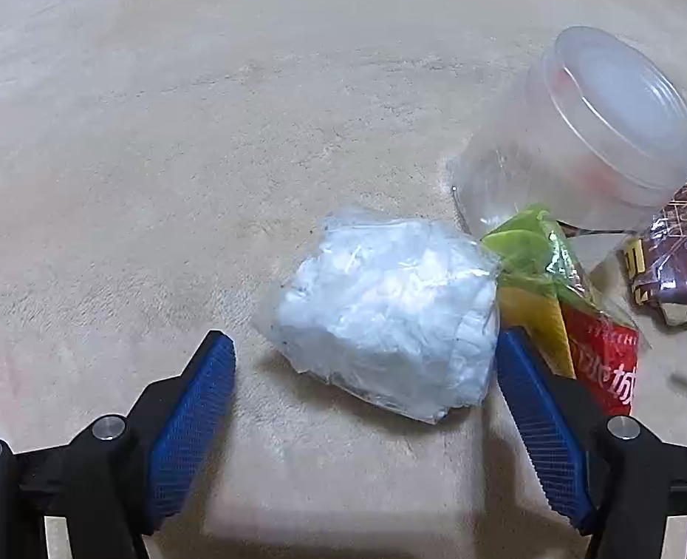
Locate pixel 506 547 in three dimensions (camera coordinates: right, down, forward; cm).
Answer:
(4.5, 8.0, 11.1)

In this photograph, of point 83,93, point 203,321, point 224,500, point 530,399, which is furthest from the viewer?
point 83,93

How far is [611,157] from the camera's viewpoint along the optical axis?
10.1cm

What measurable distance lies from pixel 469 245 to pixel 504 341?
0.026m

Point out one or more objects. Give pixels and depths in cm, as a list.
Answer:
- beige bedspread (218, 62): 19.3 cm
- crumpled white plastic bag (388, 313): 10.3 cm

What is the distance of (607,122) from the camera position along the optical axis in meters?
0.098

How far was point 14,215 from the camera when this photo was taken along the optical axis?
143mm

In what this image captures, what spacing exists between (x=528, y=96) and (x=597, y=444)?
0.095 m

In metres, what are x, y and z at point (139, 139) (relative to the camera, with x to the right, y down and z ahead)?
(-0.084, -0.054, 0.166)

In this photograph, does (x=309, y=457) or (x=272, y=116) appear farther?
(x=272, y=116)

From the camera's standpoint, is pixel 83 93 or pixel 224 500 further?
pixel 83 93

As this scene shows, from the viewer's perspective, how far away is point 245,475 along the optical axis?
11.8 cm

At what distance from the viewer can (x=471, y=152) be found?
0.155m

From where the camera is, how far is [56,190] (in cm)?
15.1

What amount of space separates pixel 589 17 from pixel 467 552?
335 millimetres

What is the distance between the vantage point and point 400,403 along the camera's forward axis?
0.374 ft

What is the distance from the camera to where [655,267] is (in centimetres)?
14.6

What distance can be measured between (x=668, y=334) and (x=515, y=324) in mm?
90
